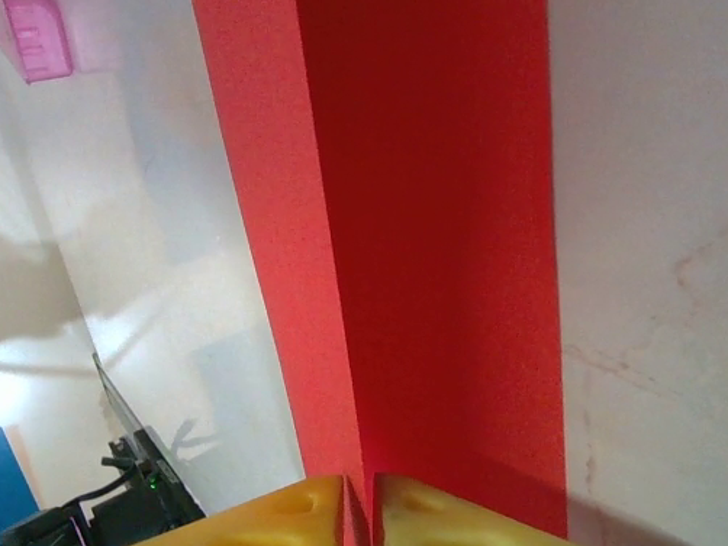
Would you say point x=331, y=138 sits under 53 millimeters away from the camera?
No.
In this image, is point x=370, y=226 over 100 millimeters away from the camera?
No.
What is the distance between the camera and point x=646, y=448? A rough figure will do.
~75 millimeters.
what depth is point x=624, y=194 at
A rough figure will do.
~67 millimeters.
